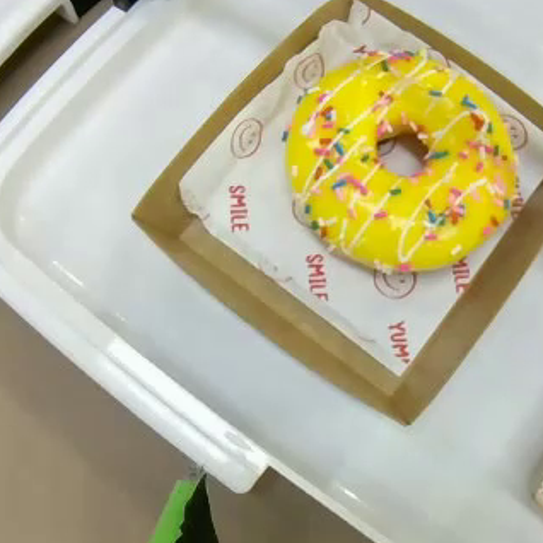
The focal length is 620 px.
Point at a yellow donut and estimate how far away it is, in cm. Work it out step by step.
Pixel: (390, 221)
Edges: (320, 84), (479, 243)
Span in the image = √((479 − 320)² + (243 − 84)²) = 225 px
Actual span ≈ 8.8 cm
Depth = focal length × actual span / span in the image = 620 × 8.8 / 225 = 24.2 cm
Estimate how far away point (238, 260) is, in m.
0.24
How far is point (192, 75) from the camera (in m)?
0.25
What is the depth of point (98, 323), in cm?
22.2
